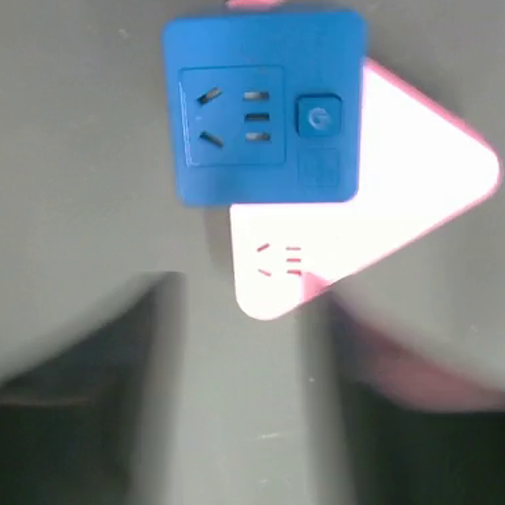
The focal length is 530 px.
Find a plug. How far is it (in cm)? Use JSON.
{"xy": [263, 82], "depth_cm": 15.4}
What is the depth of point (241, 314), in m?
0.299
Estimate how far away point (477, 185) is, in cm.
22.2
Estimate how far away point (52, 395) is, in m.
0.066
